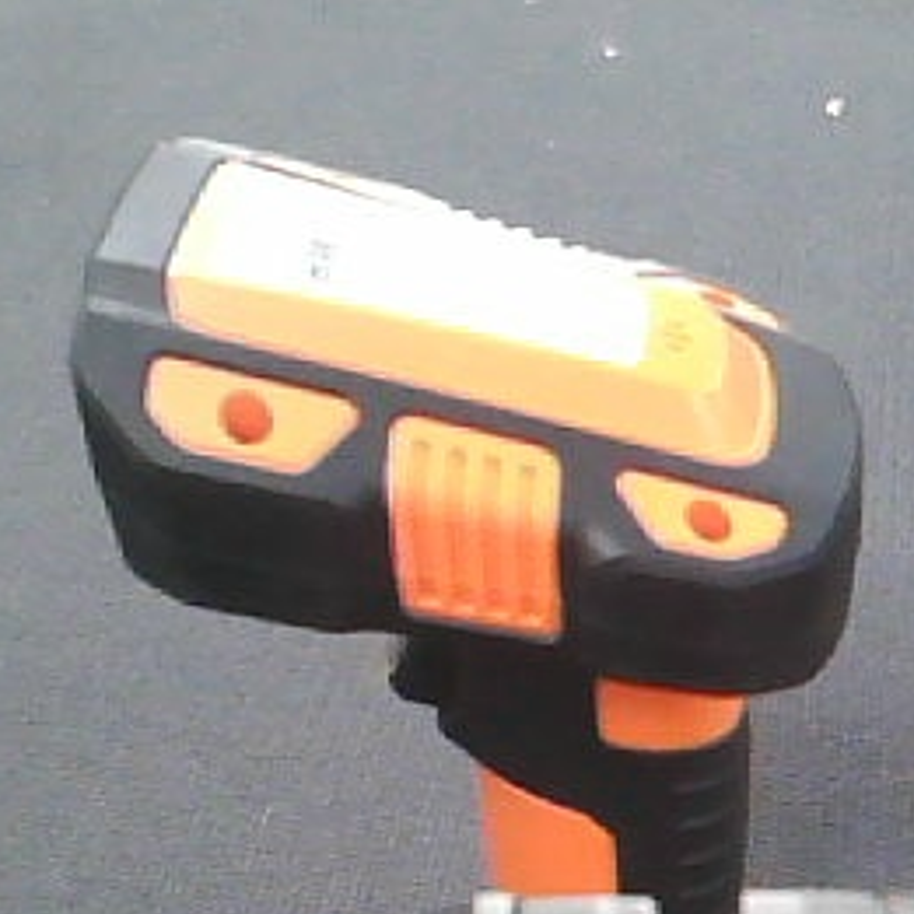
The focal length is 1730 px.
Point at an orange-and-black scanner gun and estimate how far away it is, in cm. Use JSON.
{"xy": [558, 464], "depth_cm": 21.4}
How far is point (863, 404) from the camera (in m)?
0.489
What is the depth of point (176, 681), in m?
0.409
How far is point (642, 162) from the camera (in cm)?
59.0
